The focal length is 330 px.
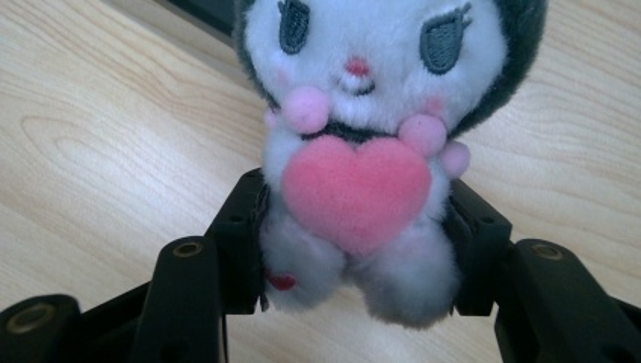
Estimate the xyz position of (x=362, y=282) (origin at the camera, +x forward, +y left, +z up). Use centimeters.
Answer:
(6.9, -0.9, -2.1)

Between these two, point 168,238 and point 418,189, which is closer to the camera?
point 418,189

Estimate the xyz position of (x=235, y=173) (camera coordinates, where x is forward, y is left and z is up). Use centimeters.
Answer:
(17.7, 4.6, 0.4)

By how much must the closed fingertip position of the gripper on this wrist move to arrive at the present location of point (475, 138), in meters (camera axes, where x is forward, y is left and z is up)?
(0.061, -0.073, 0.029)

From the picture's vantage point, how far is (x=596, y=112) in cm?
17.2

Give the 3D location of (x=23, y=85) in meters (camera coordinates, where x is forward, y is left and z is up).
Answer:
(0.178, 0.162, 0.052)

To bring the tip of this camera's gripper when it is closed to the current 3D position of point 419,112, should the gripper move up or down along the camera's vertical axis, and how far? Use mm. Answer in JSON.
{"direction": "up", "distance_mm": 19}

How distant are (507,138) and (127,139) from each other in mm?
204

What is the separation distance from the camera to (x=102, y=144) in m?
0.178

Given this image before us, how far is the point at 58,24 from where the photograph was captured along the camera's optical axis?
0.176 m

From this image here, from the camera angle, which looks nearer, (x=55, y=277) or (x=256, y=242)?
(x=256, y=242)

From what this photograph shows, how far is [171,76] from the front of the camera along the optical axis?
0.176 m

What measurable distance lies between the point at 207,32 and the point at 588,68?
0.201 meters

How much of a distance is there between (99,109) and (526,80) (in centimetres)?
22.9

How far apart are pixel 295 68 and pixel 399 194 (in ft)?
0.098

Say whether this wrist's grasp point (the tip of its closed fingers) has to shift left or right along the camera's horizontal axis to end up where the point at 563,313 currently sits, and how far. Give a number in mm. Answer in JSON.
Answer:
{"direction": "right", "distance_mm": 29}

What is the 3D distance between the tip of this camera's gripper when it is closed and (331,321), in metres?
0.097

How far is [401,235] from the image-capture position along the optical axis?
0.215ft

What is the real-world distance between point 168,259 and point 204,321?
0.020 meters

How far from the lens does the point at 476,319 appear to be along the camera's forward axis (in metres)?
0.180

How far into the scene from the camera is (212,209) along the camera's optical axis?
178 millimetres

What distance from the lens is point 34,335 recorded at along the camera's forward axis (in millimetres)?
48

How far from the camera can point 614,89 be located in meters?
0.171

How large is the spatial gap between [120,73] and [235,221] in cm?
15.4

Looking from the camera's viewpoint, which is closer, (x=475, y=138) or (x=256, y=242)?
(x=256, y=242)
